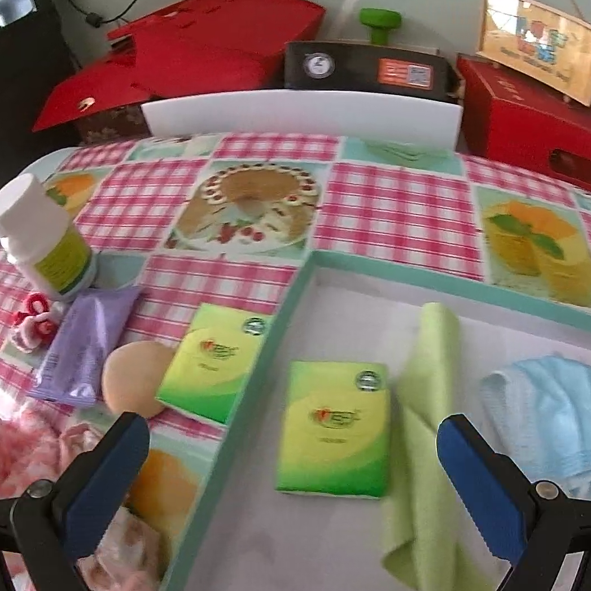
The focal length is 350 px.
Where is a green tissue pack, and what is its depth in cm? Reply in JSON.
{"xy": [335, 438], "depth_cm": 13.9}
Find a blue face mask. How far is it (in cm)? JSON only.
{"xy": [548, 408], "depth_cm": 13.3}
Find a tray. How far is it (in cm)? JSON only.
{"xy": [270, 568], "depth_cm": 12.8}
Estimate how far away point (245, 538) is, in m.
0.138
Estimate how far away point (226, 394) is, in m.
0.161
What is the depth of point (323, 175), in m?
0.275
